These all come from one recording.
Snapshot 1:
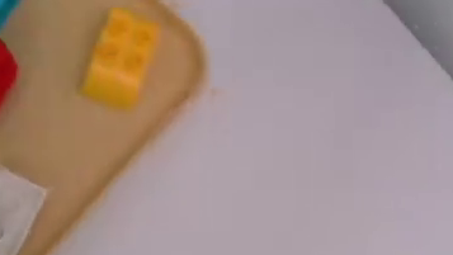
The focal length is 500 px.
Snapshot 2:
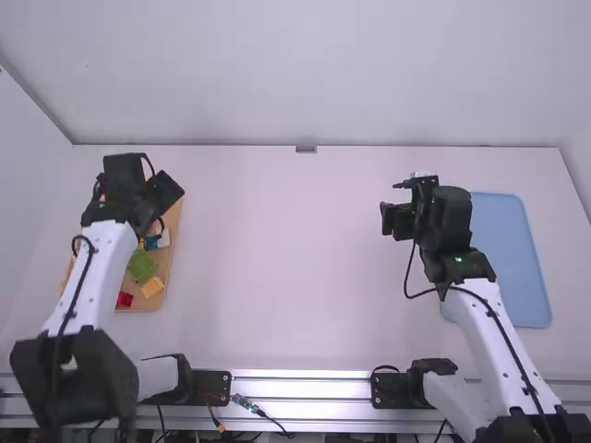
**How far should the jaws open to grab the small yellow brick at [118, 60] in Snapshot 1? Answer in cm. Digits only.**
3.3

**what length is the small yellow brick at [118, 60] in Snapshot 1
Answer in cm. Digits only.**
5.7

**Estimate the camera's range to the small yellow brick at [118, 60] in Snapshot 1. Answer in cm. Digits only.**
29.1

